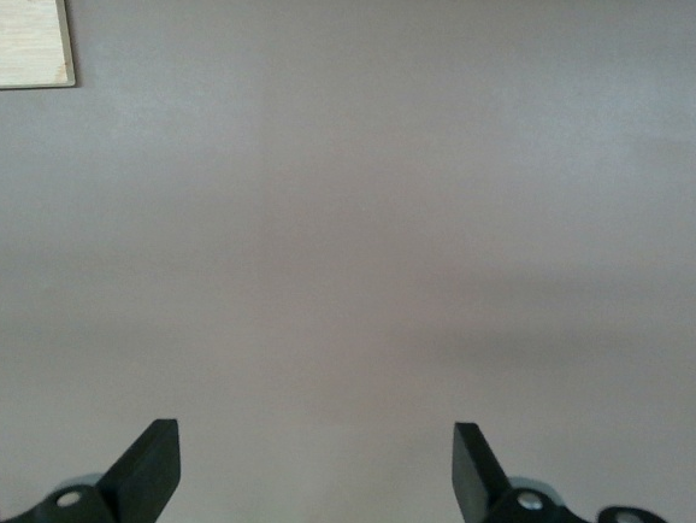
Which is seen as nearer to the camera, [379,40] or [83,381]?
[379,40]

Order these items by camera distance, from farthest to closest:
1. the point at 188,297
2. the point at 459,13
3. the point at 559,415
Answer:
the point at 559,415
the point at 188,297
the point at 459,13

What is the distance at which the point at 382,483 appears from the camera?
667 millimetres

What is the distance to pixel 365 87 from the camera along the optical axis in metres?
0.556

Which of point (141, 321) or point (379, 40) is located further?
point (141, 321)

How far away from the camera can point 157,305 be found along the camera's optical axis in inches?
23.99

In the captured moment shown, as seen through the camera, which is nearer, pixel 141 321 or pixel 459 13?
pixel 459 13

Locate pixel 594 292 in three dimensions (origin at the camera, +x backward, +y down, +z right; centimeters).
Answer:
(-61.1, 4.1, 32.6)

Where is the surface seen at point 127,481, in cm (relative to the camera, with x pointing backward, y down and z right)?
(-11.5, 5.4, -5.5)

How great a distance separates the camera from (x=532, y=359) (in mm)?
630

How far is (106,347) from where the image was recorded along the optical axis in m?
0.620

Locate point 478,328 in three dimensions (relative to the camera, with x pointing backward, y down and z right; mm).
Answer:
(-620, 89, 174)

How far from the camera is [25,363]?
24.55 inches

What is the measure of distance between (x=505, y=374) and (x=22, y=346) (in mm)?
650

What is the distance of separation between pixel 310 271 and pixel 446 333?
0.652 feet

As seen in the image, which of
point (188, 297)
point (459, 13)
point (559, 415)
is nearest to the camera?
point (459, 13)

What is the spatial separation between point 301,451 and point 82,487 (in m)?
0.581

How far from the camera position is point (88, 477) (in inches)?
25.57

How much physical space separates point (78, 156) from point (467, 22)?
0.495 meters

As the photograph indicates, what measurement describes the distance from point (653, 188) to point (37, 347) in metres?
0.829

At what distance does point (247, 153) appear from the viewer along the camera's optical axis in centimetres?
57.1

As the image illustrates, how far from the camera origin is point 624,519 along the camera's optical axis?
0.310ft

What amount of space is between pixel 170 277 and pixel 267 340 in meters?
0.150
